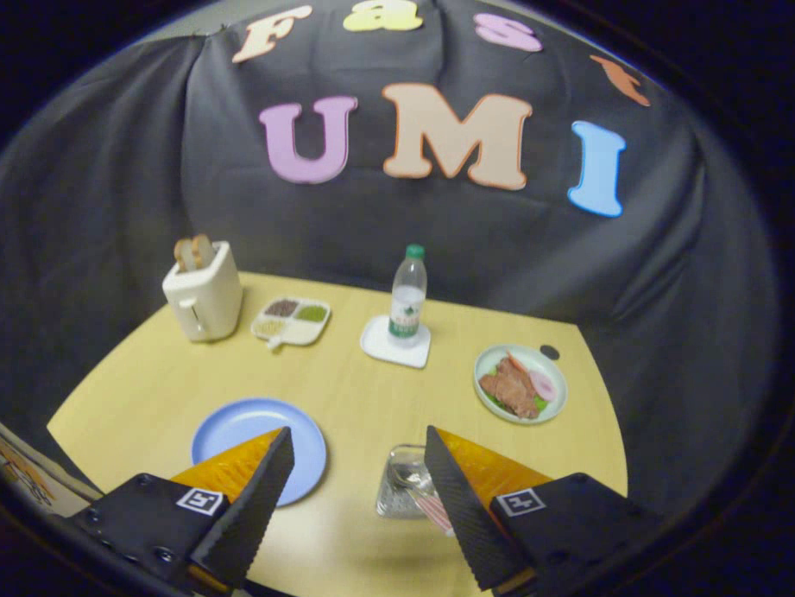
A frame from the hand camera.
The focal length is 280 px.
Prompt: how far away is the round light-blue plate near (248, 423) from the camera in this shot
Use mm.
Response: Roughly 391 millimeters

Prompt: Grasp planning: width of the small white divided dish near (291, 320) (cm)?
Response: Roughly 17.2 centimeters

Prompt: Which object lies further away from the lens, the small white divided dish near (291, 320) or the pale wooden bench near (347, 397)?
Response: The small white divided dish

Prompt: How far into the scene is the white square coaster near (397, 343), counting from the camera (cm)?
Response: Roughly 55.2 centimeters

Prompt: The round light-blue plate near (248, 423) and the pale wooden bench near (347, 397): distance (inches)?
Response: Roughly 6.8 inches

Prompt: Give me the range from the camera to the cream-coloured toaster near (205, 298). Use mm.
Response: Roughly 480 millimeters

